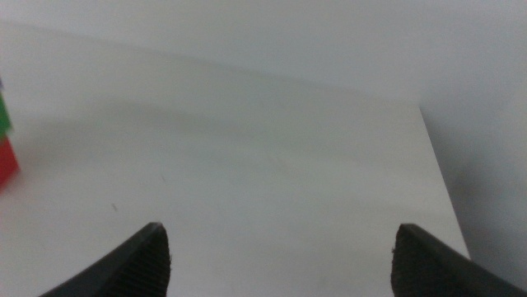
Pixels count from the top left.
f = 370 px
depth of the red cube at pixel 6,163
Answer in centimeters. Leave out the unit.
35.9
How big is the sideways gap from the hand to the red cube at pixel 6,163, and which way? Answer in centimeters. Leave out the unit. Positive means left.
25.4
